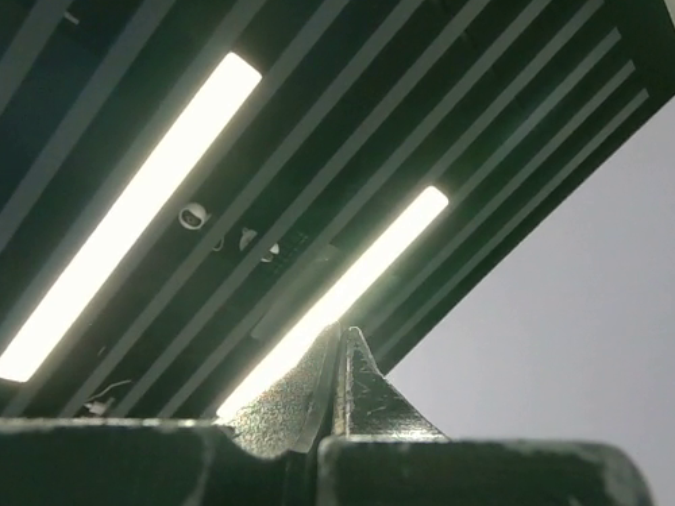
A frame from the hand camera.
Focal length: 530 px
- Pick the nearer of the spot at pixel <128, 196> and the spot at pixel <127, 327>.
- Pretty sure it's the spot at pixel <128, 196>.
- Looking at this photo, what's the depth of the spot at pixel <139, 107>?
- Approximately 1.34 m.
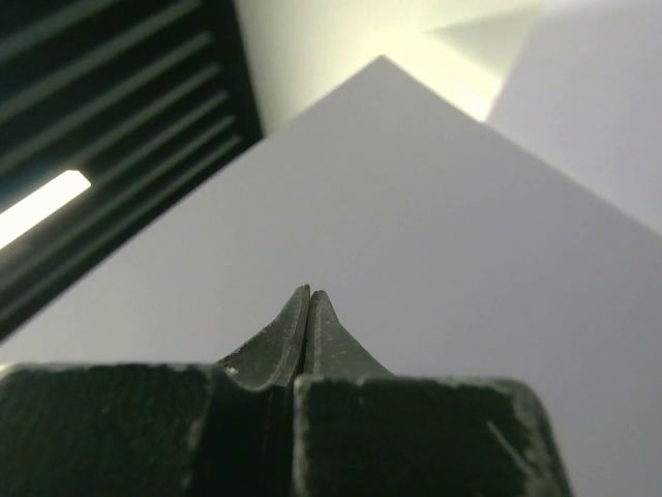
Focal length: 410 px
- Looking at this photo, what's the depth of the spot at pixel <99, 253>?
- Approximately 1.93 m.
